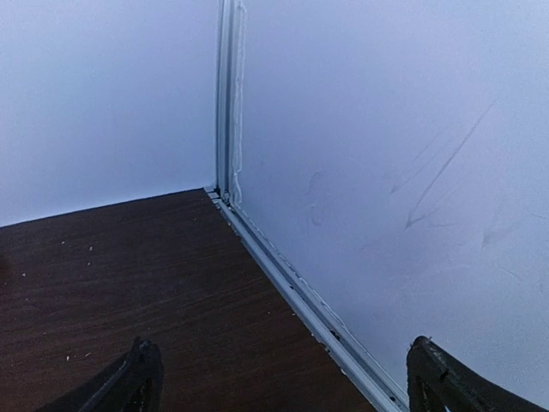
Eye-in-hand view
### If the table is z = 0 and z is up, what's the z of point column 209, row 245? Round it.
0 centimetres.

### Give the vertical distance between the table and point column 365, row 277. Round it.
4 centimetres.

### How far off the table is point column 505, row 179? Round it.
20 centimetres.

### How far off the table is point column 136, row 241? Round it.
0 centimetres.

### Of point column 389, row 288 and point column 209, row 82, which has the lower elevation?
Point column 389, row 288.

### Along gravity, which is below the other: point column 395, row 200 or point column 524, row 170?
Point column 395, row 200.

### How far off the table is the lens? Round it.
25 centimetres.

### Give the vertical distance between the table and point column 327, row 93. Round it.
22 centimetres.

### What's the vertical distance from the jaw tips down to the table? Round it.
16 centimetres.

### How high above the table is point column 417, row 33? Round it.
29 centimetres.

